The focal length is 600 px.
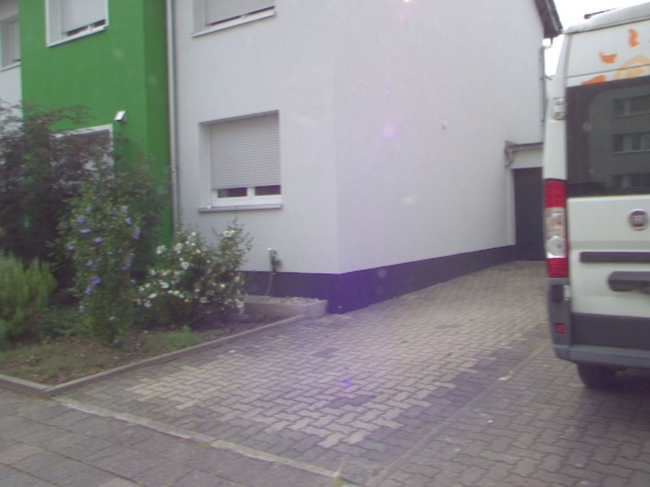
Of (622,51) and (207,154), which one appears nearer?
(622,51)

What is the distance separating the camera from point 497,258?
1251 centimetres

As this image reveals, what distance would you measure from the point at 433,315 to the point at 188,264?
3134 mm

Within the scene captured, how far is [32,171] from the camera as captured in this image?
27.4ft

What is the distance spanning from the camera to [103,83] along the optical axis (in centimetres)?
1002

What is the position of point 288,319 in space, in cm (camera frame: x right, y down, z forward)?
(-44, 90, 756)

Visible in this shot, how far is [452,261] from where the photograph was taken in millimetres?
10749

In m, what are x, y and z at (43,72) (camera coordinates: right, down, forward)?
(-5.07, -2.99, 11.08)

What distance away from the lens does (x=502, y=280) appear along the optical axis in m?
10.6

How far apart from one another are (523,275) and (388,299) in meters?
3.51

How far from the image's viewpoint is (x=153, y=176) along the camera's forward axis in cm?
819

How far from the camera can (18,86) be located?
495 inches

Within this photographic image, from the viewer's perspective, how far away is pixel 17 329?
6829 millimetres

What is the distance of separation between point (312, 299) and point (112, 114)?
15.1 feet

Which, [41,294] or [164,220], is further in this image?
[164,220]

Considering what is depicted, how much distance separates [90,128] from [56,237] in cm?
229

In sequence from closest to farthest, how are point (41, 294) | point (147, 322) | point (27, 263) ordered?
1. point (41, 294)
2. point (147, 322)
3. point (27, 263)

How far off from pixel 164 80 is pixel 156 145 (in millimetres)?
1031

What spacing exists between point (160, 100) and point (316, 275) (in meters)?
3.81

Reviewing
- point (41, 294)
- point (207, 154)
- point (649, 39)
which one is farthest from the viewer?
point (207, 154)

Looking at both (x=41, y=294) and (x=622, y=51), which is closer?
(x=622, y=51)

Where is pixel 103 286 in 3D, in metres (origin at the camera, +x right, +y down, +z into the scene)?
(-2.26, 0.42, 6.36)

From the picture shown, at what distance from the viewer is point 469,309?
314 inches
